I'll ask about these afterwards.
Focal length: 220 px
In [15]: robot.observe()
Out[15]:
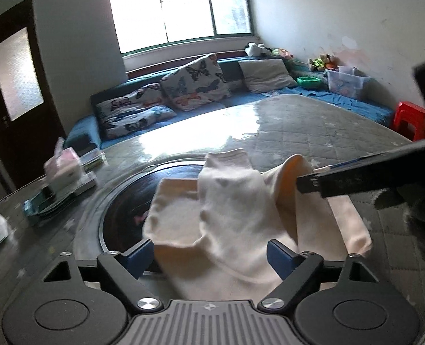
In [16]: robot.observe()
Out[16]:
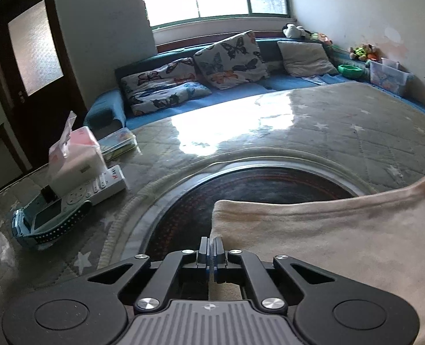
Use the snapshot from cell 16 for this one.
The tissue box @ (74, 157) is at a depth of 0.25 m.
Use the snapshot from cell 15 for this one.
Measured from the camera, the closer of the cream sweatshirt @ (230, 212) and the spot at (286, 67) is the cream sweatshirt @ (230, 212).
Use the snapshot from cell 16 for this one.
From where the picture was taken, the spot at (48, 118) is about 1.70 m away.
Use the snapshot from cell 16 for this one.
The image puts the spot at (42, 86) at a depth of 1.61 m.
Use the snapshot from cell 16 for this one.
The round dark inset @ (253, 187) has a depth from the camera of 0.23 m.
